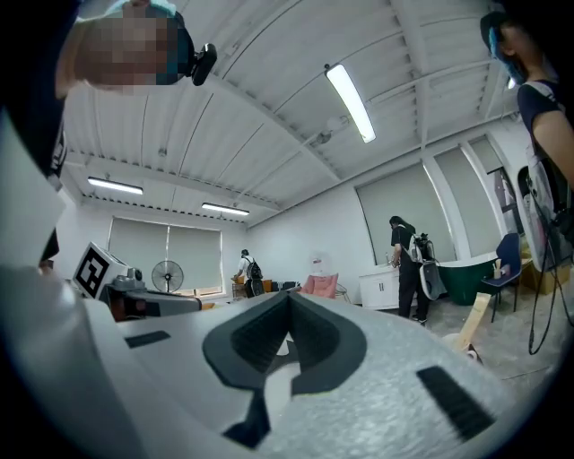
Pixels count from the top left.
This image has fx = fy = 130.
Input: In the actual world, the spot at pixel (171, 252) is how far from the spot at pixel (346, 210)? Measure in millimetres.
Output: approx. 5109 millimetres
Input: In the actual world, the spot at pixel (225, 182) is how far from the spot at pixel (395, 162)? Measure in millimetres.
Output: approx. 3633 millimetres
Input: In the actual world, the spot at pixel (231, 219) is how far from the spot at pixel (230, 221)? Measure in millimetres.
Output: approx. 283 millimetres
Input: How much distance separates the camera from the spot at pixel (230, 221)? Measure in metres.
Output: approx. 4.964 metres
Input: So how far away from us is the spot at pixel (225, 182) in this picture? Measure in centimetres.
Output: approx. 264.9 centimetres
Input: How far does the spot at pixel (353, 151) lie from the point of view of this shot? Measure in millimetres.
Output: approx. 2230 millimetres
